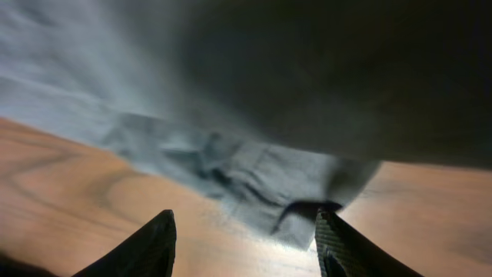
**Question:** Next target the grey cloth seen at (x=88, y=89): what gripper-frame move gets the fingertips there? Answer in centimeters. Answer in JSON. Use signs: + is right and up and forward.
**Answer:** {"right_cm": -8.4, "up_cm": 3.9, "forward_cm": 5.9}

